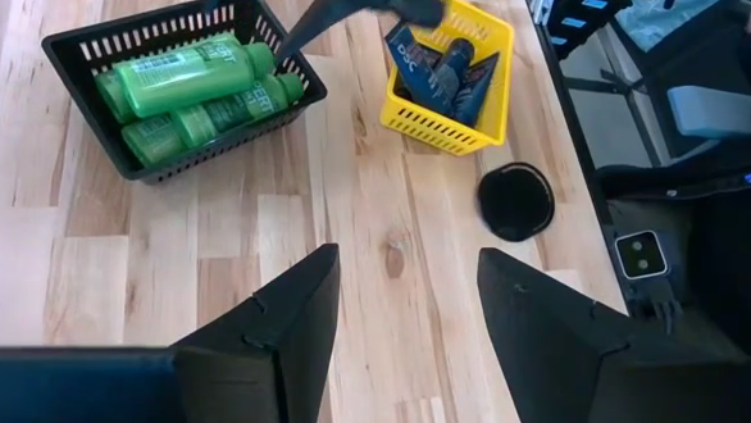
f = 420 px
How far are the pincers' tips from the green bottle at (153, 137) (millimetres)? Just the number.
246
